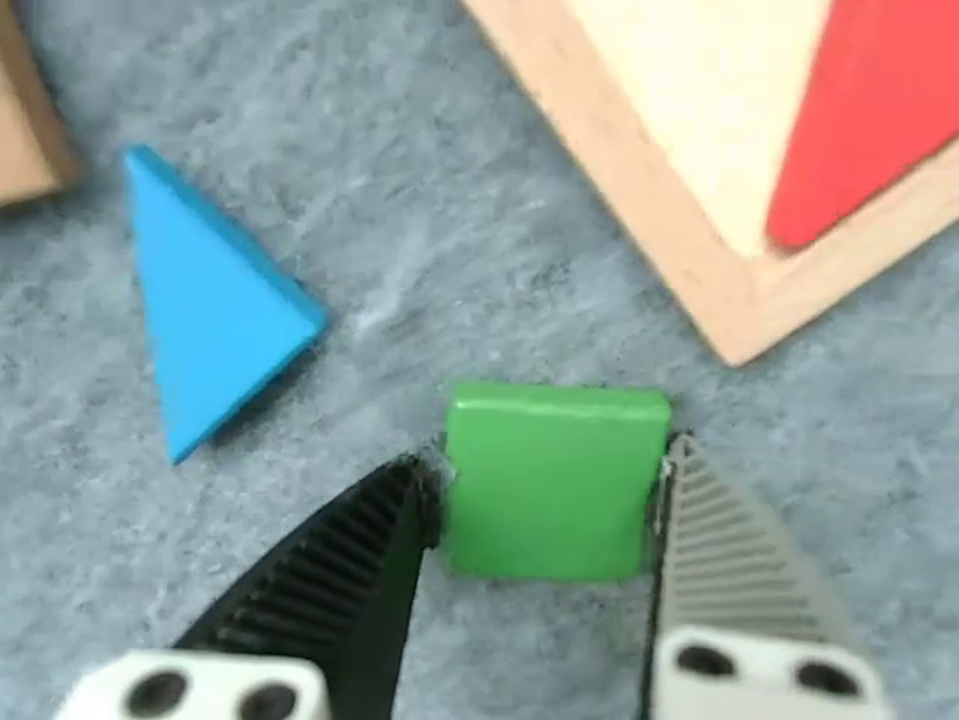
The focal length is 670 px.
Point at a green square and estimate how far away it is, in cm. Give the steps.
Position in the image: (555, 480)
Endpoints: (451, 478), (654, 487)
Size in pixels = sqrt((654 - 451)**2 + (487 - 478)**2) = 203 px
True size ~ 3.4 cm
Depth = focal length * true size / size in pixels = 670 * 3.4 / 203 = 11.2 cm
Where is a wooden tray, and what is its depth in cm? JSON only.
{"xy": [660, 195], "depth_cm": 9.1}
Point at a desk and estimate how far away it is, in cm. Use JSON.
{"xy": [450, 227], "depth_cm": 10.1}
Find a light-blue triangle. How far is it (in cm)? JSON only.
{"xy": [210, 309], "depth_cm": 9.7}
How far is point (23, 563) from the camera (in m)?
0.127
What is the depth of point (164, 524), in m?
0.124
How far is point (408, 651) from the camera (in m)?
0.139
